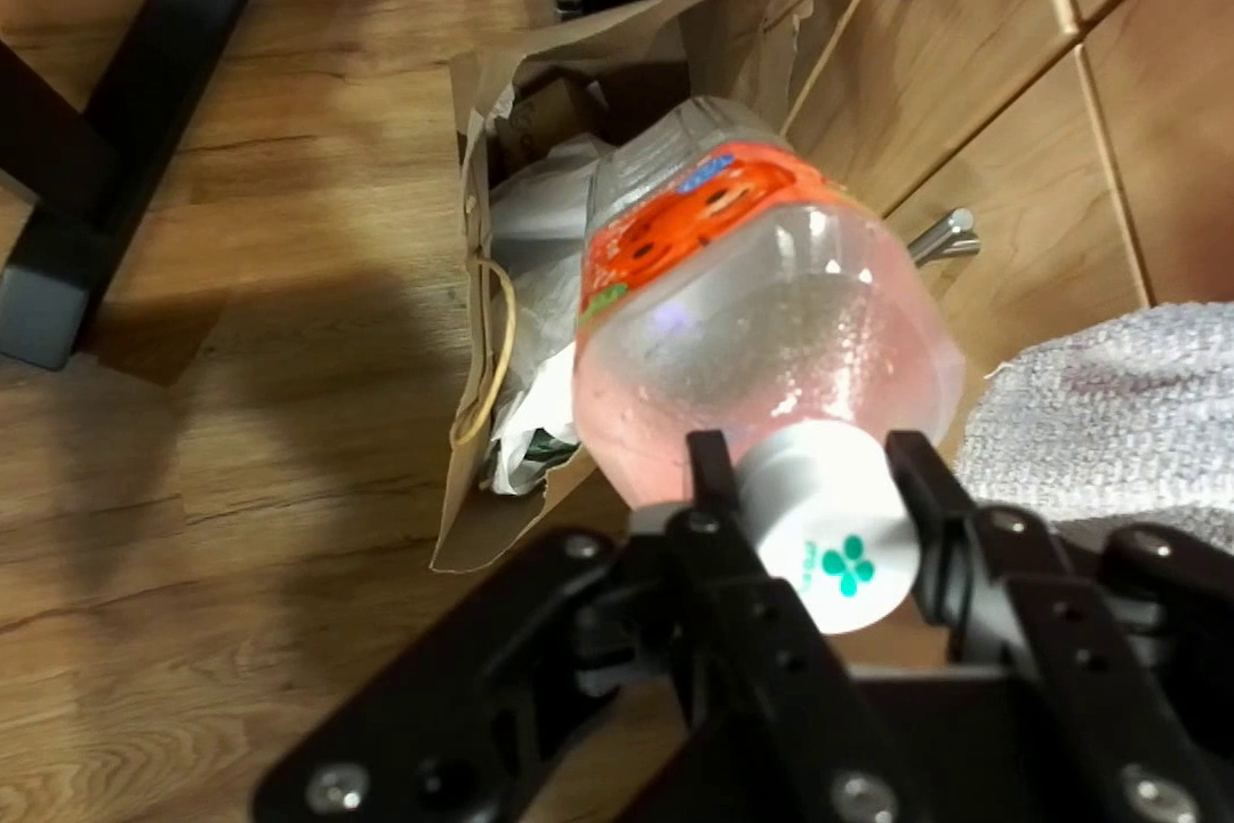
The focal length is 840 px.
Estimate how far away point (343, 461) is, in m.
0.891
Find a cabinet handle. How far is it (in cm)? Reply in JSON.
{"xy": [947, 241], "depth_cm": 35.8}
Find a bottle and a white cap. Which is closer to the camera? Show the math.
Bottle: pixel (760, 333), depth ≈ 19.1 cm
White cap: pixel (825, 516), depth ≈ 15.2 cm
Depths: 15.2 < 19.1
Closer to the camera: white cap
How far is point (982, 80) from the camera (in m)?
0.357
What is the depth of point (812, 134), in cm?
53.0
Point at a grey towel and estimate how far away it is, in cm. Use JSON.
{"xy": [1191, 418], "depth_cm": 21.7}
